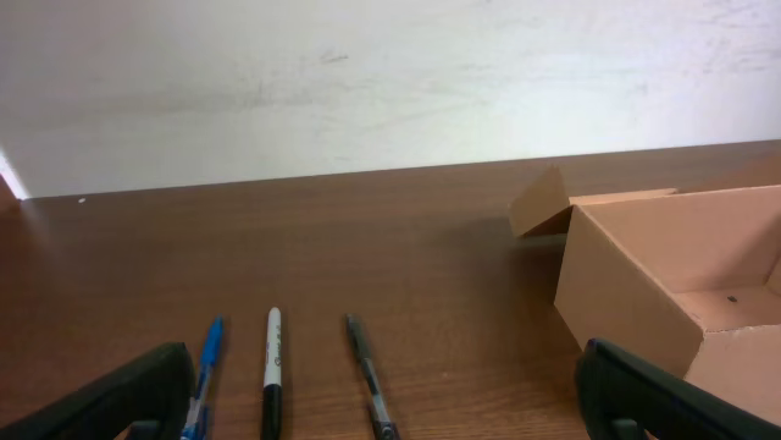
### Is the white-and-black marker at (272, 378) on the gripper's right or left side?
left

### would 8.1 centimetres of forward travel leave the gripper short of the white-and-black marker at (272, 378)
yep

